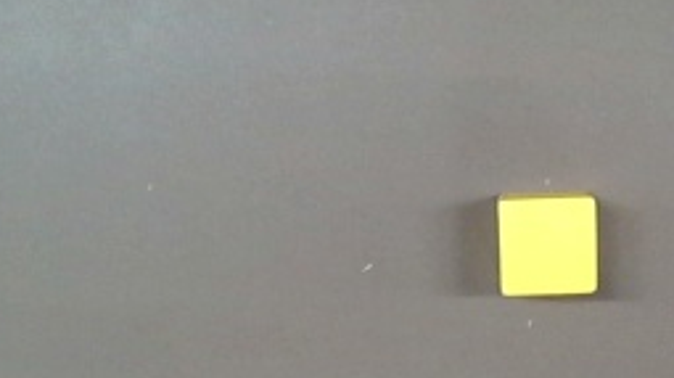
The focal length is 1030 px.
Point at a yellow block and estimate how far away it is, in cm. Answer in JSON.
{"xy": [551, 231], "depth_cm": 53.8}
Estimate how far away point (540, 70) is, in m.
0.554
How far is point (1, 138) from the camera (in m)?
0.573
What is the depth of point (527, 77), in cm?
55.5
